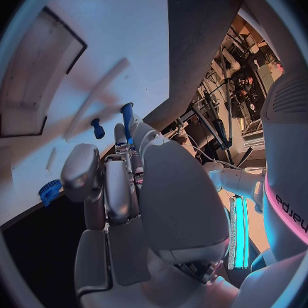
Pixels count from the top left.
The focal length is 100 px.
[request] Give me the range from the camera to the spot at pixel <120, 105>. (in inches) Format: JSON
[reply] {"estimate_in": 5.0}
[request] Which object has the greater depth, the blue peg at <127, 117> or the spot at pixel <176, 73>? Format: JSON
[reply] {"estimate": "spot at pixel <176, 73>"}
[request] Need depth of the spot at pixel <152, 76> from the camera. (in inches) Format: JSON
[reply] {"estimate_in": 4.9}
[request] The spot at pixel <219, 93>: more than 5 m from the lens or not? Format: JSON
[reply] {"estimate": false}
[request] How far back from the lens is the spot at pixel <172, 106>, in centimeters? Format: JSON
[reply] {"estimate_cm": 31.5}
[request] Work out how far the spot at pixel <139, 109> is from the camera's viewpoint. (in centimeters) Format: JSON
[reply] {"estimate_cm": 18.0}
